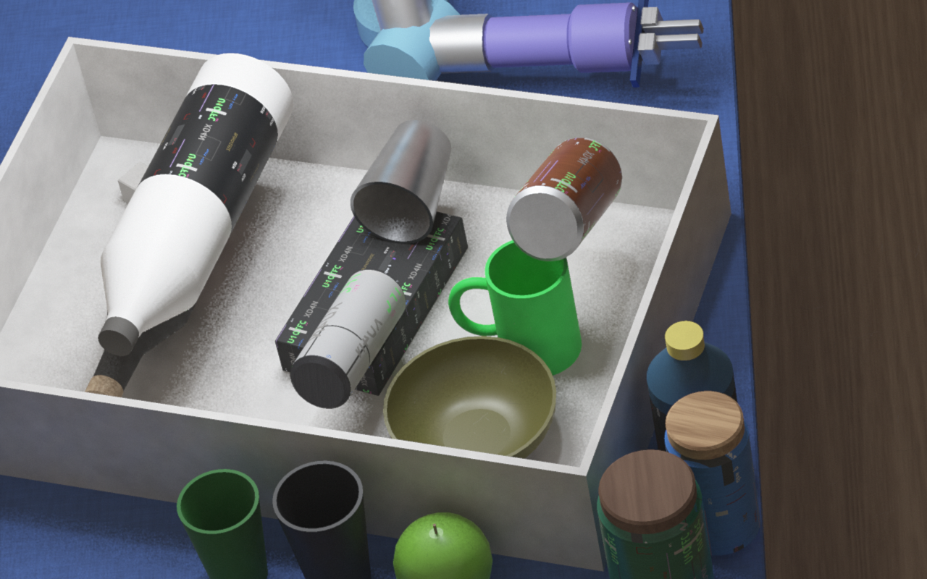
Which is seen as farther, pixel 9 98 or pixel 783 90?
pixel 783 90

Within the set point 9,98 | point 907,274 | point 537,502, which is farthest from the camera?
point 907,274

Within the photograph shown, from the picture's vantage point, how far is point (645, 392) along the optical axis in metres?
3.052

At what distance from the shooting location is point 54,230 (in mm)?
3346

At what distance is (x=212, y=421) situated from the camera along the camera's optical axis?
9.881 ft

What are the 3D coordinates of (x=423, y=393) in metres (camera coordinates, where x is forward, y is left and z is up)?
(3.127, 0.033, -0.087)

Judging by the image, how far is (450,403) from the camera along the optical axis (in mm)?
3132

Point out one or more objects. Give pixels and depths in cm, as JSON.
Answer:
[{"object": "bowl", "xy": [473, 397], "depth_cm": 313.4}, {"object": "jar", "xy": [653, 519], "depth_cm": 285.1}]

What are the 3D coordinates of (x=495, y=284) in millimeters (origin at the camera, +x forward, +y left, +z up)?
(3129, -27, 5)

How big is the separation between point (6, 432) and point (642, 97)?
2.166 feet

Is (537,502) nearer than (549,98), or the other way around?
(537,502)

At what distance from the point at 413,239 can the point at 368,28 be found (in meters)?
0.293

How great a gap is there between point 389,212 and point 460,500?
34.5 centimetres

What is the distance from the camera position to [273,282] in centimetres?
326.5

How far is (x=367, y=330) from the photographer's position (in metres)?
3.078

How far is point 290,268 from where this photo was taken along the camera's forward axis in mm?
3274

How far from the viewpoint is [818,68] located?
4.542m

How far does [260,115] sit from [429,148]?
148mm
